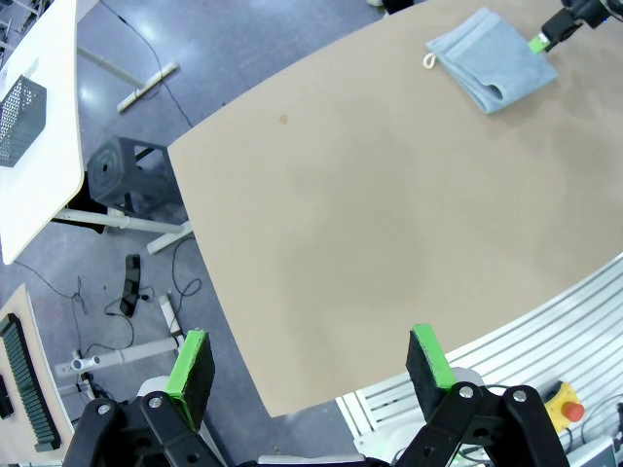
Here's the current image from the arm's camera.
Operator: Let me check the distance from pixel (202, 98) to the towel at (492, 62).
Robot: Approximately 1623 millimetres.
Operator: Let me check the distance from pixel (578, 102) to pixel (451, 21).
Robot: Approximately 287 millimetres.
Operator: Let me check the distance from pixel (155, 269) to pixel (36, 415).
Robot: Approximately 1063 millimetres.
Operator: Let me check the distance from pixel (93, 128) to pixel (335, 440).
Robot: Approximately 2447 millimetres.
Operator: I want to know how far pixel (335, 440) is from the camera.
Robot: I'd estimate 1462 millimetres.
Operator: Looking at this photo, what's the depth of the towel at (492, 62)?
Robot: That's 526 millimetres.
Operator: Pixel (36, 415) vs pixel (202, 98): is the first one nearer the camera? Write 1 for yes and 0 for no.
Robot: 1
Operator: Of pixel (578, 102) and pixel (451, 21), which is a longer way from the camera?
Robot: Pixel (451, 21) is further.
